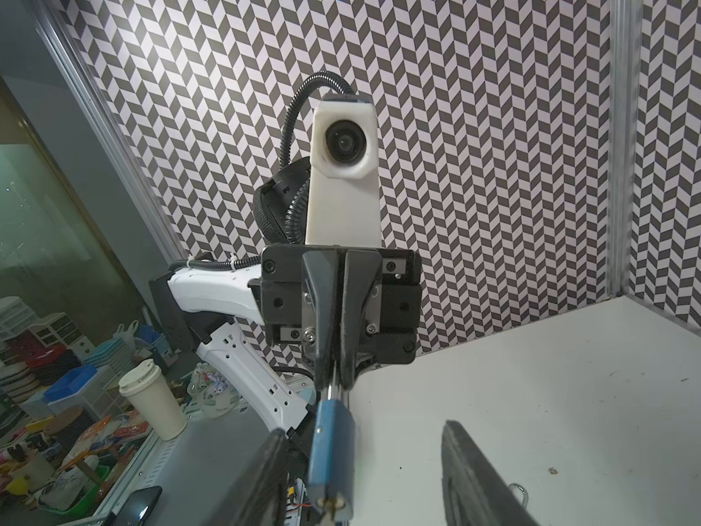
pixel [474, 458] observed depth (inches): 2.7
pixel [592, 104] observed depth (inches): 23.7
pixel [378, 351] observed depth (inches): 7.1
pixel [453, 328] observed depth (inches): 30.6
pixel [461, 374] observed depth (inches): 24.9
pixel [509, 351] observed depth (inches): 25.5
